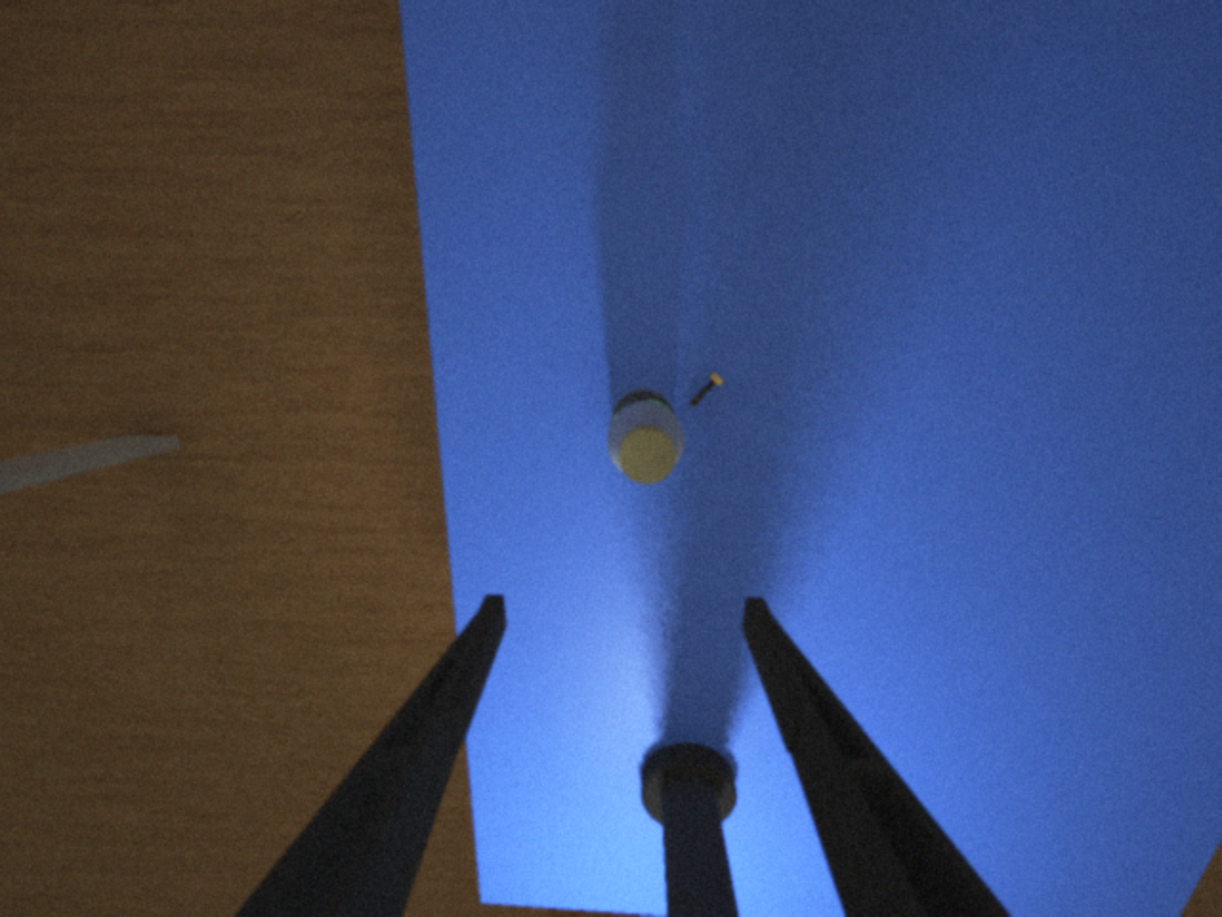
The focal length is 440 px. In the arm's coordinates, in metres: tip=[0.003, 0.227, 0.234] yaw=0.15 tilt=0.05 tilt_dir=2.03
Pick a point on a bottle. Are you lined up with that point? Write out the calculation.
Bottle: pixel (644, 442)
Where the gripper would land: (628, 453)
Gap right in the picture ≈ 0.009 m
Gap up in the picture ≈ 0.035 m
Picture right, in the arm's axes = (cos(yaw), sin(yaw)) = (cos(0.15), sin(0.15)) = (0.989, 0.149)
Picture up, in the arm's axes = (-sin(yaw), cos(yaw)) = (-0.149, 0.989)
Move = gap right × picture right + gap up × picture up = 0.009 × (0.989, 0.149) + 0.035 × (-0.149, 0.989) = (0.004, 0.036) m
New position = tip + move = (0.003, 0.227) + (0.004, 0.036) = (0.007, 0.263) m
Distance to move = √(0.004² + 0.036²) = 0.036 m
Lined up (within 0.02 m)? 0.036 ≥ 0.02, so no
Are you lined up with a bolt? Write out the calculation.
Bolt: pixel (707, 388)
Where the gripper would land: (628, 453)
Gap right in the picture ≈ 0.057 m
Gap up in the picture ≈ 0.050 m
Picture right, in the arm's axes = (cos(yaw), sin(yaw)) = (cos(0.15), sin(0.15)) = (0.989, 0.149)
Picture up, in the arm's axes = (-sin(yaw), cos(yaw)) = (-0.149, 0.989)
Move = gap right × picture right + gap up × picture up = 0.057 × (0.989, 0.149) + 0.050 × (-0.149, 0.989) = (0.049, 0.058) m
New position = tip + move = (0.003, 0.227) + (0.049, 0.058) = (0.052, 0.285) m
Distance to move = √(0.049² + 0.058²) = 0.076 m
Lined up (within 0.02 m)? 0.076 ≥ 0.02, so no
